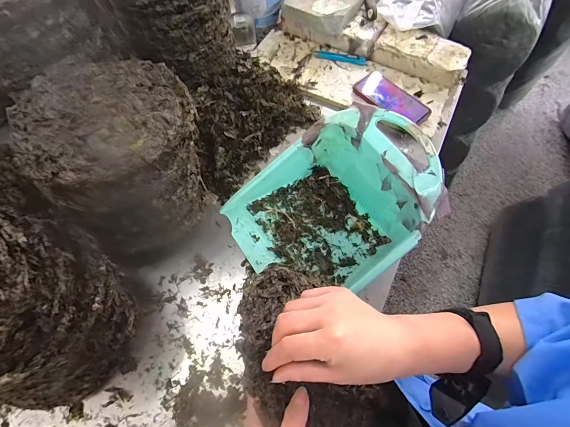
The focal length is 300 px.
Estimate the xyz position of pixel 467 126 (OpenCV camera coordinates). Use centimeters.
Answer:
(66.5, -31.7, 108.1)

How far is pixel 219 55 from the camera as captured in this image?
0.606 metres

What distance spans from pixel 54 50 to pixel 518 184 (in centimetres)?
198.0

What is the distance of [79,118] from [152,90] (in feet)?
0.304

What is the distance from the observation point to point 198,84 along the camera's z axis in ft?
2.024

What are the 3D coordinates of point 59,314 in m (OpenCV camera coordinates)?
(-0.229, 0.103, 0.301)

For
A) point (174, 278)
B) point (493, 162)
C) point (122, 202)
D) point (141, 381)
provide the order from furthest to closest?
point (493, 162) > point (174, 278) > point (141, 381) > point (122, 202)

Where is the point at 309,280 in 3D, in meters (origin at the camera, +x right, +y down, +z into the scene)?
(0.032, 0.088, 0.388)

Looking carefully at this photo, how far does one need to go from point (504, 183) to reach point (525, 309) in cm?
161.5

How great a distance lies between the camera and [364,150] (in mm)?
468

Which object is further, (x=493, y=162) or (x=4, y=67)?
(x=493, y=162)

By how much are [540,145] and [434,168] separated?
1973 mm

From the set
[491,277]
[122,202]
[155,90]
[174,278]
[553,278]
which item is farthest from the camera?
[491,277]

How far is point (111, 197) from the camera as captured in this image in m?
0.338

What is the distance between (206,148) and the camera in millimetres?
576

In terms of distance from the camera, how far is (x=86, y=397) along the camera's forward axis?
0.417 metres

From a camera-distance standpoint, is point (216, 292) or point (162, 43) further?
point (162, 43)

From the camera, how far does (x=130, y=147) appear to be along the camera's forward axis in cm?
33.3

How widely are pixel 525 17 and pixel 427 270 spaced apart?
3.070 feet

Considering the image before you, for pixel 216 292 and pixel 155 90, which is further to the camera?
pixel 216 292

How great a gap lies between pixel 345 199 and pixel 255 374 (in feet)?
1.170

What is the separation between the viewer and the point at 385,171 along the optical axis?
0.450m

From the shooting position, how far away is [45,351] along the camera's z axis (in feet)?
0.960
